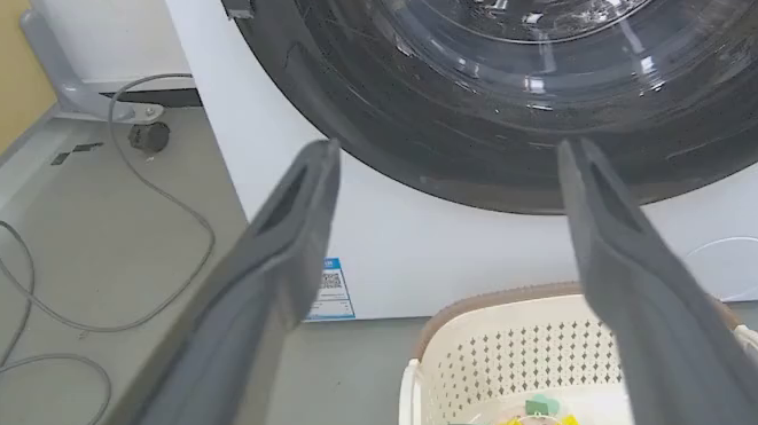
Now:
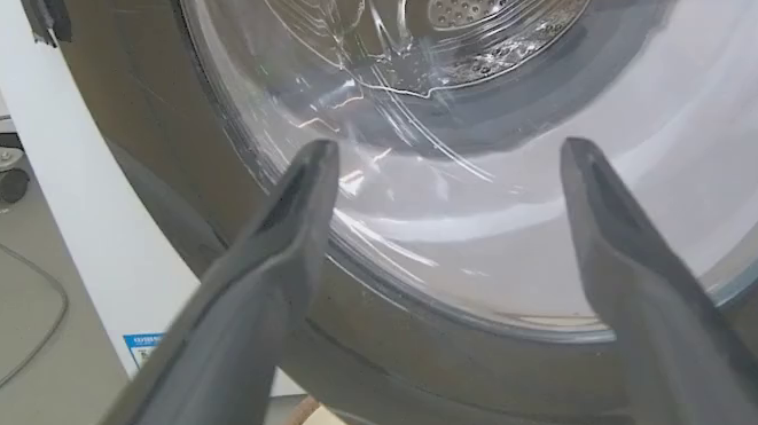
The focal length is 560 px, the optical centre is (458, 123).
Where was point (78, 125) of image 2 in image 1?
[247, 82]
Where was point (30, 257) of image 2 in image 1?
[178, 198]
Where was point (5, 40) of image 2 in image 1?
[191, 13]
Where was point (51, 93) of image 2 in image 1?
[226, 55]
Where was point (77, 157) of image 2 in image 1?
[245, 109]
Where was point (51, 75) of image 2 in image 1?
[230, 43]
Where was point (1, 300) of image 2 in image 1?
[159, 234]
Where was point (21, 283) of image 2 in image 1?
[174, 220]
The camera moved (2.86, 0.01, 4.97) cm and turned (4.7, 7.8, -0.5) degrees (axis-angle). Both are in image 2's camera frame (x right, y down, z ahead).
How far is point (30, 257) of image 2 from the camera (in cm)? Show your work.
Same point in image 1: (178, 198)
Lens distortion: too large to triangulate
Depth by eye ≈ 76.5 cm
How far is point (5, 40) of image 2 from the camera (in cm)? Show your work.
Same point in image 1: (191, 13)
Lens distortion: too large to triangulate
Depth by eye ≈ 34.4 cm
